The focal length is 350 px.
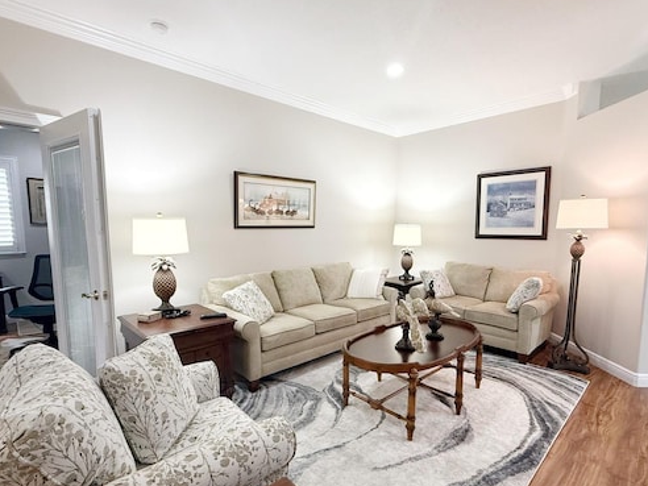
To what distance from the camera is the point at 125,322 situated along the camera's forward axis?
271cm

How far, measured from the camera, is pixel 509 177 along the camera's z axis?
422 cm

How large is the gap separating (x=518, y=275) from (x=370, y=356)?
2.46 meters

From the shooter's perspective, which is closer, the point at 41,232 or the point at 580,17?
the point at 580,17

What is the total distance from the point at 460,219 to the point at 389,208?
1094mm

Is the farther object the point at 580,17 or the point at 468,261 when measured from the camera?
the point at 468,261

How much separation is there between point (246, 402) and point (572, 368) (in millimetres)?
2987

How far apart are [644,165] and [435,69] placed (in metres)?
1.96

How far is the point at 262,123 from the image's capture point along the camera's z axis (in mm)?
3874

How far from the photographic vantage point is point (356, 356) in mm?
2372

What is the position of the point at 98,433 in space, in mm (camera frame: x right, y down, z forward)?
(-673, 576, 1050)

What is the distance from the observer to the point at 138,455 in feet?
4.41

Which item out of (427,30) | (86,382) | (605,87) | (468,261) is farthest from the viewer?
(468,261)

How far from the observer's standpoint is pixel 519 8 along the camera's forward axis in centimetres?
239

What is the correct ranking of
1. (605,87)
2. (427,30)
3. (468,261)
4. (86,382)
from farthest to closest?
(468,261) > (605,87) > (427,30) > (86,382)

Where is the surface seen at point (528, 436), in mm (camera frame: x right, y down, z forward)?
(1363, 1289, 2229)

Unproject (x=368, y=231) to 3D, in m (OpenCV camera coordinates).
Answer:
(0.65, -0.15, 5.12)

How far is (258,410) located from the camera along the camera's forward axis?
261 centimetres

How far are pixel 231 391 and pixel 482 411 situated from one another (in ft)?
6.33

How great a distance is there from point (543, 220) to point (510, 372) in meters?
1.83

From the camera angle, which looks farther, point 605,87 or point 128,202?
point 605,87

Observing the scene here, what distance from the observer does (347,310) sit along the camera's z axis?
12.0ft

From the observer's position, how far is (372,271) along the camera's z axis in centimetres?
423
